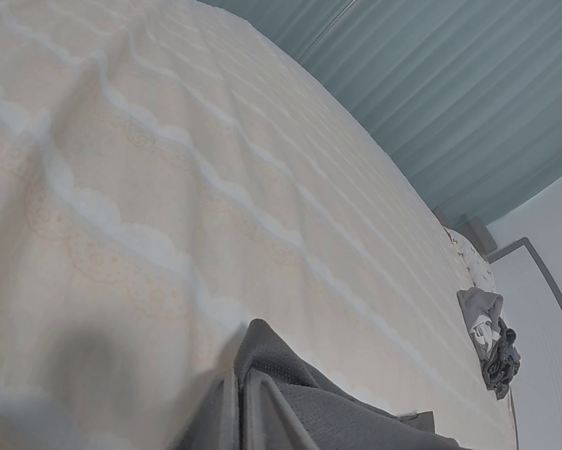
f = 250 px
From the viewpoint, pixel (374, 93) is farther than pixel (74, 380) by approximately 1280 millimetres.
Measured in 3D, the distance from pixel (194, 279) to pixel (74, 380) is 63 millimetres.
The range from the camera to pixel (355, 209) is 320 millimetres.
The picture puts pixel (186, 281) at a depth of 99 millimetres.
